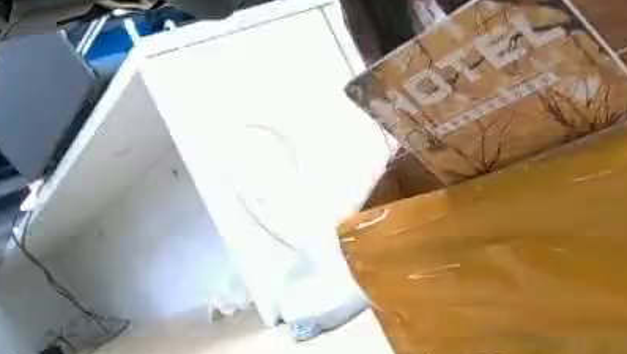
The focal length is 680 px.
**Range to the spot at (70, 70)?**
0.631 m

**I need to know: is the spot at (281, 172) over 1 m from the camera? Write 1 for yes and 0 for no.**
0

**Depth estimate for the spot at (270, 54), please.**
0.565 m

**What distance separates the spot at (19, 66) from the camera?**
0.703 m

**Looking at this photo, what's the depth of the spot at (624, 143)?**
0.128 m

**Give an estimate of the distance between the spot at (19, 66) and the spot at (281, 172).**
0.343 m

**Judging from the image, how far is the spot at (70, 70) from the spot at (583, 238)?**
0.579 m

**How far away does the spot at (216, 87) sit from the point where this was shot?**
0.532 m

